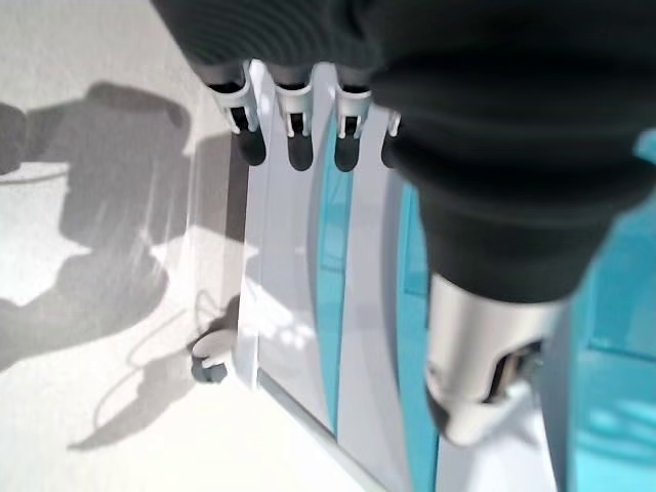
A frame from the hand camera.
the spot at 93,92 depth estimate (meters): 0.45
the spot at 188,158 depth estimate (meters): 0.52
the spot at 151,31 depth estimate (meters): 0.48
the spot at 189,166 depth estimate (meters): 0.52
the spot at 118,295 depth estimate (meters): 0.48
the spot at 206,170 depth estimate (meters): 0.54
